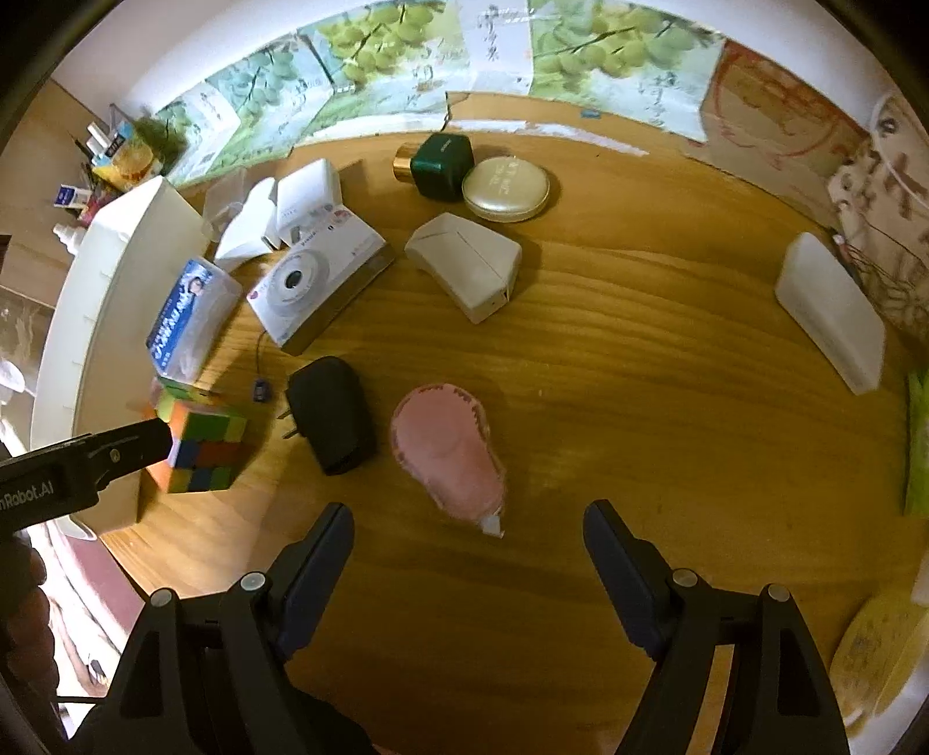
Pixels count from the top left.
From the camera's view, which side of the pink tape dispenser should you push, left or right, to slide it away from the cube at (201, 443)?
[A] right
[B] left
B
Should a gripper that must stay clear of the cube at (201, 443) avoid moving right from the round compact, as seen by the camera?
[A] yes
[B] no
B
Would a coin placed midway between the round compact and the black plug adapter be on the left of the black plug adapter in the photo?
[A] no
[B] yes
A
